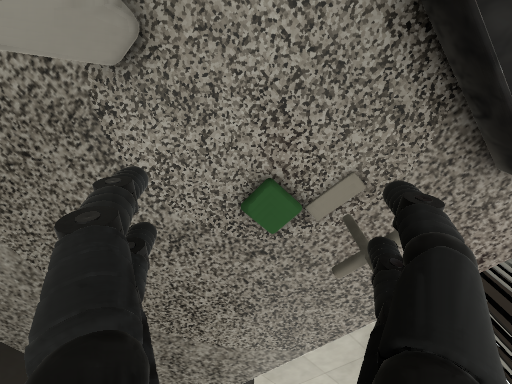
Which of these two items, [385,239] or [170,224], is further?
[170,224]

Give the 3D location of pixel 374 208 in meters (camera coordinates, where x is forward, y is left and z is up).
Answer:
(0.355, -0.186, -0.026)

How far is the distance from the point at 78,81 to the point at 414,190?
0.39m

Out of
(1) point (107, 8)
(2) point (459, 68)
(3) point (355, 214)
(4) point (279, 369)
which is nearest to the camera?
(1) point (107, 8)

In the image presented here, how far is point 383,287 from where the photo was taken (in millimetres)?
104

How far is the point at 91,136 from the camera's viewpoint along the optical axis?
0.33 metres

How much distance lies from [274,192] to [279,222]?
5.2 centimetres

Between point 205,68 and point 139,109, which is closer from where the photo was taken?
point 205,68

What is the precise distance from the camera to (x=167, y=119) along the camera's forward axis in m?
0.31

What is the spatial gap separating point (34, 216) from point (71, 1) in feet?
1.24

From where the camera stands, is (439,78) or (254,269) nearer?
(439,78)

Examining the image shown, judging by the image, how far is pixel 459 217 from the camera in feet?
1.17

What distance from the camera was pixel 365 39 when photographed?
10.39 inches

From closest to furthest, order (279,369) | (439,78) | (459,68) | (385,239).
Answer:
(385,239)
(459,68)
(439,78)
(279,369)

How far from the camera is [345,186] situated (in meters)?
0.34

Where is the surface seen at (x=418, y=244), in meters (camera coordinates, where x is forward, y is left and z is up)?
(0.074, -0.053, -0.017)

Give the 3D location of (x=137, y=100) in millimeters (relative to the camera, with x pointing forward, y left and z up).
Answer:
(303, 159, 123)

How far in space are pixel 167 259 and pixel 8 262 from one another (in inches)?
12.45

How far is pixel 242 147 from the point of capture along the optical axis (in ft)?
1.06

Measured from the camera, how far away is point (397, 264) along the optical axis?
0.12 meters

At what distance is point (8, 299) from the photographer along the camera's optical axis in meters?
0.48

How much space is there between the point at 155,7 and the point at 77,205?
0.32m

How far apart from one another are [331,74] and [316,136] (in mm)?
77
